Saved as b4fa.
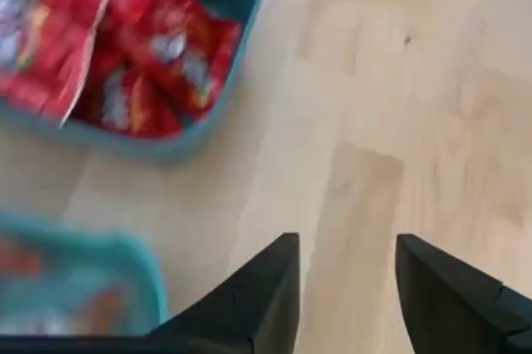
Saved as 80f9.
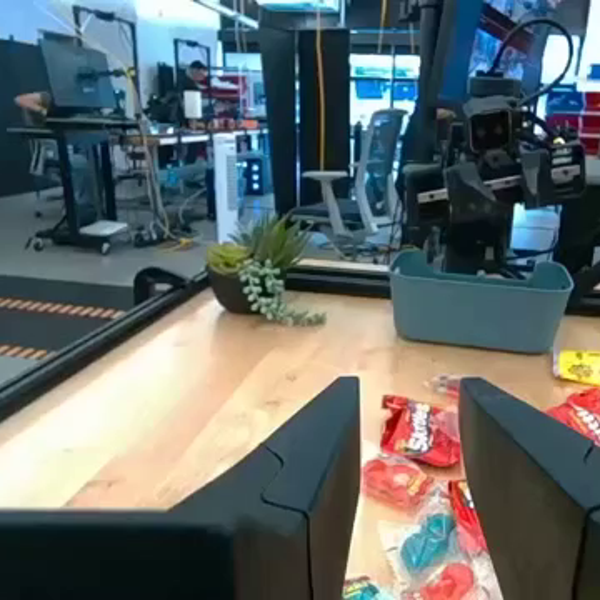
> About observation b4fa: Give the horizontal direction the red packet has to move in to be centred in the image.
Right.
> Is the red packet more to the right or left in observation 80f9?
Right.
